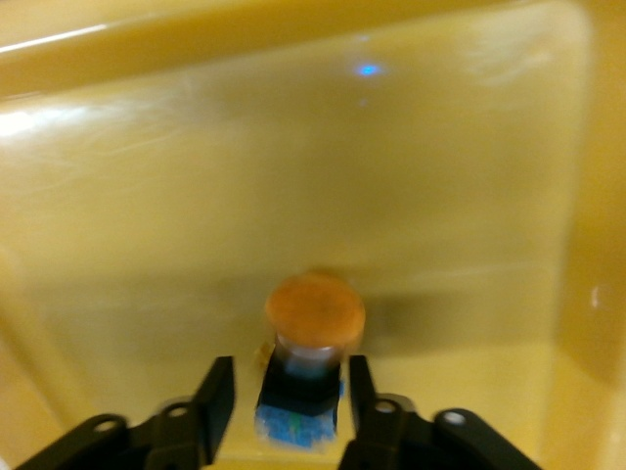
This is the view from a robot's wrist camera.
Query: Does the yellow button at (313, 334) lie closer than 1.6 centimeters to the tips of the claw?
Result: Nope
